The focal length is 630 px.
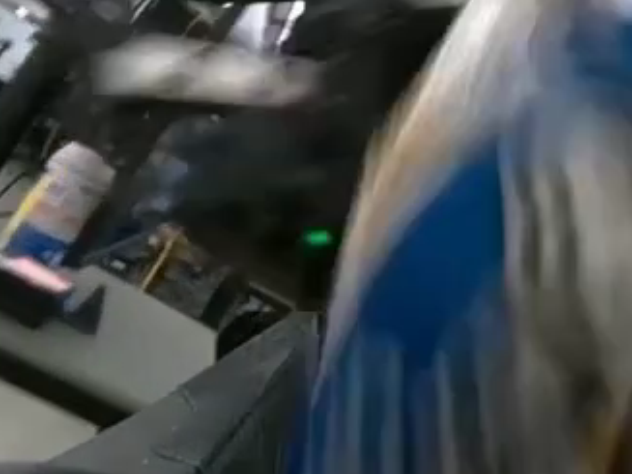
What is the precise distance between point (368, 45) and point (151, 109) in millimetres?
51

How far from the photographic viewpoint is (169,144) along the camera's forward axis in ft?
0.512

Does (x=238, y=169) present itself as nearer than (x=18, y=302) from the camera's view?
Yes

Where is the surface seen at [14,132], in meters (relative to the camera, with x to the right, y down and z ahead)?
(-0.379, -0.133, 0.846)

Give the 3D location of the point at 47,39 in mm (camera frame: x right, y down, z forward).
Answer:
(-338, -251, 842)

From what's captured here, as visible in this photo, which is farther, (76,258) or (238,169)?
(76,258)

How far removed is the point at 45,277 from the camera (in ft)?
2.961

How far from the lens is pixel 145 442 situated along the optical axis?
0.065 m

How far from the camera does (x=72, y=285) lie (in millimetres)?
951

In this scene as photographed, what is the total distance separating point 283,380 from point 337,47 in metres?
0.091

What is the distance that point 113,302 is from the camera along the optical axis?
1161 mm

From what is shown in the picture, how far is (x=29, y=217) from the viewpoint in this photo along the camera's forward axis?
107.7cm

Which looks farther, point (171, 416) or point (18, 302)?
point (18, 302)

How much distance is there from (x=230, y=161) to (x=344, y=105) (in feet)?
0.100

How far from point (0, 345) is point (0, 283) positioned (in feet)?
0.323

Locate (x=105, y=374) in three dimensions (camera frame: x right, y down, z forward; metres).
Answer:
(-0.273, 0.180, 0.860)

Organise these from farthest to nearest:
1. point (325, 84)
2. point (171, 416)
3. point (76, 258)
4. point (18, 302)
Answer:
point (18, 302), point (76, 258), point (325, 84), point (171, 416)

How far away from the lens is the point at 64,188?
1081 millimetres

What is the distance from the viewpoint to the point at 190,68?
14.7 centimetres

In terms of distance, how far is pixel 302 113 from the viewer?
0.491ft

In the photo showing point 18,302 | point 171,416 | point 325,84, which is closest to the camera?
point 171,416

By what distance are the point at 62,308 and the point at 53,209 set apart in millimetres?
213
